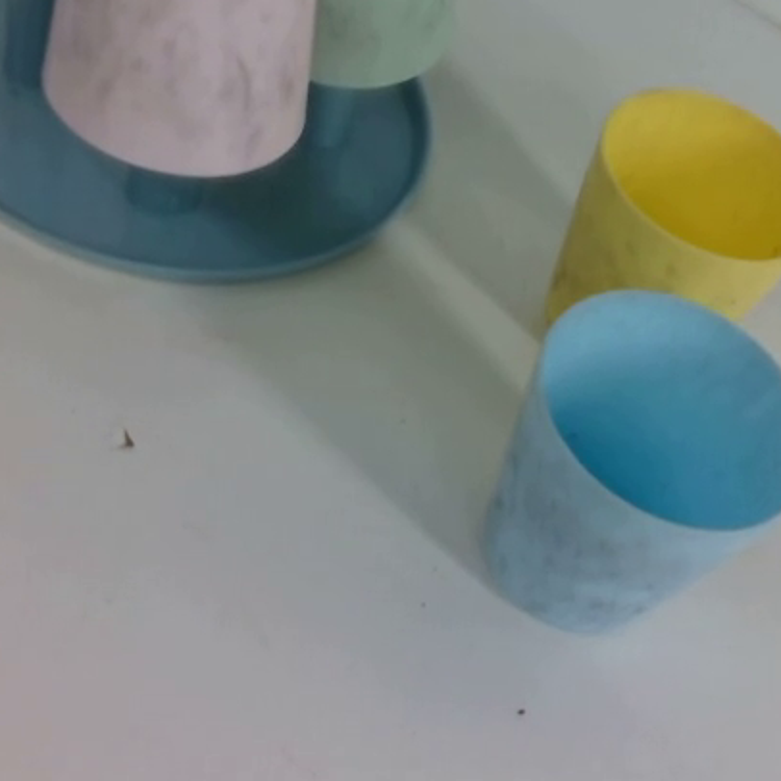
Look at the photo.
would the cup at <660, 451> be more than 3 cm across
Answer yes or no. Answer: Yes
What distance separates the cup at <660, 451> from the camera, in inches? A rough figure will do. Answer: Along the camera's viewing axis, the cup at <660, 451> is 14 in out.
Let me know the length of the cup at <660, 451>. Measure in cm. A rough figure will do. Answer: Lengthwise, the cup at <660, 451> comes in at around 10 cm.
